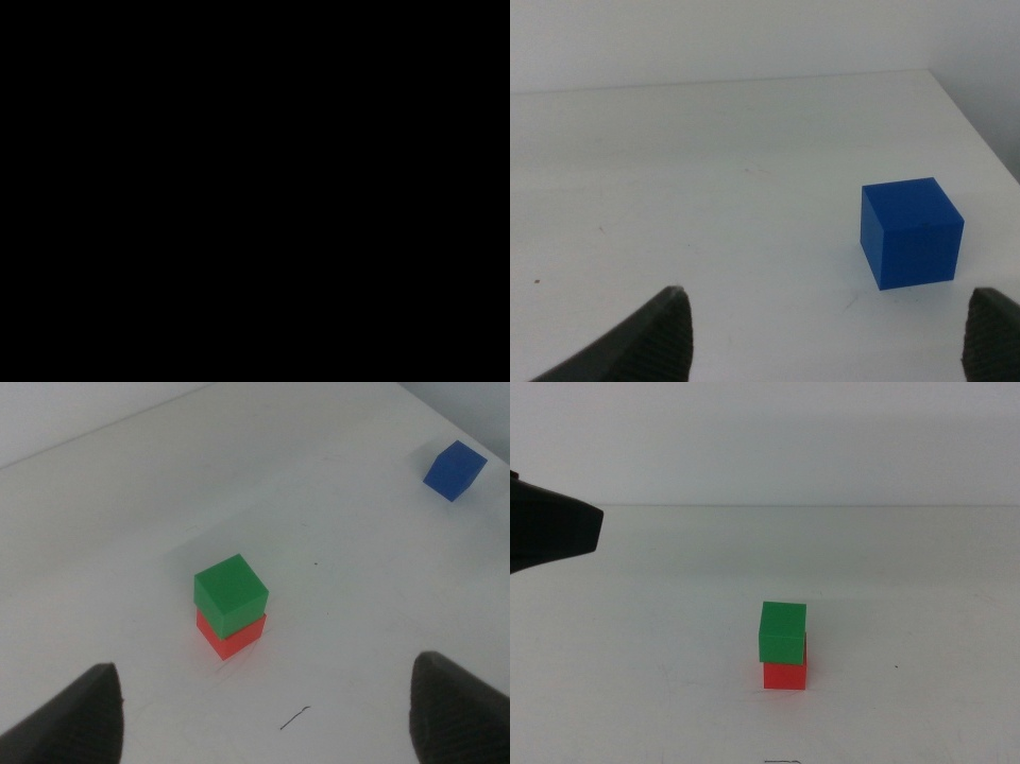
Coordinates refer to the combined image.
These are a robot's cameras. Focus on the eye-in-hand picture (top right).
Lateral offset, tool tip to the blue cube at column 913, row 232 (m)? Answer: Close to 0.058m to the right.
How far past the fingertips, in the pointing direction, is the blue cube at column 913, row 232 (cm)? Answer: The blue cube at column 913, row 232: 16.2cm.
